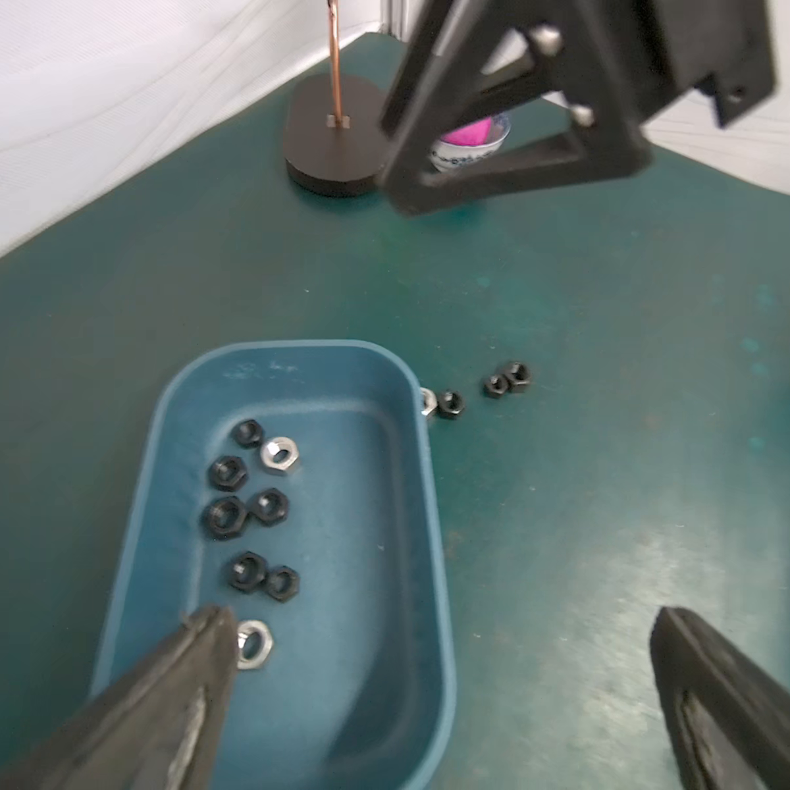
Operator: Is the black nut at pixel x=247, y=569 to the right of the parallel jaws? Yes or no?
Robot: no
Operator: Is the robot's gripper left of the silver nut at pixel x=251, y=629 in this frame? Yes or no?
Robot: no
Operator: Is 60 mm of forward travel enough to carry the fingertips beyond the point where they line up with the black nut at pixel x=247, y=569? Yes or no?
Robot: no
